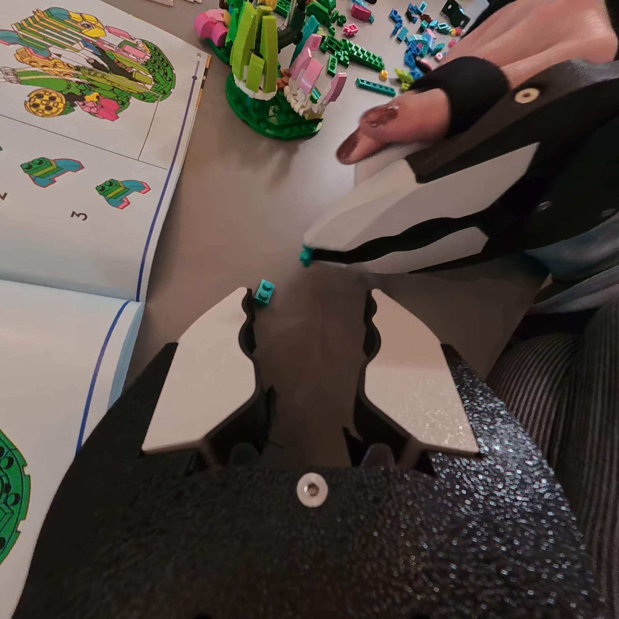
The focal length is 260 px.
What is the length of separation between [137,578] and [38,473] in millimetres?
79

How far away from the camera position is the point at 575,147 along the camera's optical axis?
0.300 ft

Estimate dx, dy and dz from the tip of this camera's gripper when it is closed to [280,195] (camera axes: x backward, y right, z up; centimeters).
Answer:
(-3.3, -2.0, 6.8)

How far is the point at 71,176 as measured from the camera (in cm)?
11.7

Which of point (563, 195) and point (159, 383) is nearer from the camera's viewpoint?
point (159, 383)

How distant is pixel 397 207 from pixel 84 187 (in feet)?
0.46

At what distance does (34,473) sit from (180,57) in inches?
9.53

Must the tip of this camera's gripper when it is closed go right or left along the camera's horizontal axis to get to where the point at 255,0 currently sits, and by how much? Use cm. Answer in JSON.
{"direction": "left", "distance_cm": 3.3}

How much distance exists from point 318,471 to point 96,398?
0.285ft

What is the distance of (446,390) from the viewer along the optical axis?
74mm

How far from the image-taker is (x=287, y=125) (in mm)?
190

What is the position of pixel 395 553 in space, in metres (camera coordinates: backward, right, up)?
(-0.042, 0.014, -0.039)

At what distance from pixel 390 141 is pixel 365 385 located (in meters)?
0.09

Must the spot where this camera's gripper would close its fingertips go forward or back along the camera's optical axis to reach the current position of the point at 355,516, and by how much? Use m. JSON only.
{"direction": "back", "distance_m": 0.098}

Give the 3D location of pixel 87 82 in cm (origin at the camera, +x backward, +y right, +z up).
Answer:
(-14.5, -12.4, 12.7)

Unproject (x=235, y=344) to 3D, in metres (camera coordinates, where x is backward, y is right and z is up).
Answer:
(-0.090, -0.026, -0.012)

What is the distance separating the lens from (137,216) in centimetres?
12.3

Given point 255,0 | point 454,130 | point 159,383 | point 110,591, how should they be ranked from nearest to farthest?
point 110,591, point 159,383, point 454,130, point 255,0

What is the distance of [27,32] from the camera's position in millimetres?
140

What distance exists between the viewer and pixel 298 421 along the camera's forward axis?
5.37 inches

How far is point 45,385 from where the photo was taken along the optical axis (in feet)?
0.29

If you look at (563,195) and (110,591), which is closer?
(110,591)

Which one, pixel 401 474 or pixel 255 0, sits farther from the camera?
pixel 255 0

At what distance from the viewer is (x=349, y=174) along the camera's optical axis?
211mm

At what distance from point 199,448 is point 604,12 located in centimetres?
19.2

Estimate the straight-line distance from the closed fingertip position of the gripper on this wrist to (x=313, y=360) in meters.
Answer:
0.04

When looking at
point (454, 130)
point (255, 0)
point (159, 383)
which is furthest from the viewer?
point (255, 0)
